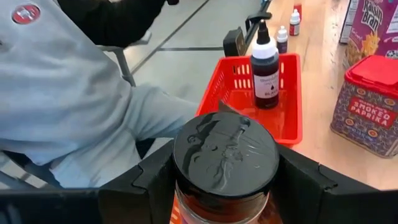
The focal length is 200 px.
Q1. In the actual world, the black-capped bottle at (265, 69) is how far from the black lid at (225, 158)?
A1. Around 0.193 meters, point to point.

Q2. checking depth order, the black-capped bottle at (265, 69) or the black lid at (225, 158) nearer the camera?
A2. The black lid, it seems.

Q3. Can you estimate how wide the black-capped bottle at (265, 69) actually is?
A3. Close to 0.033 meters.

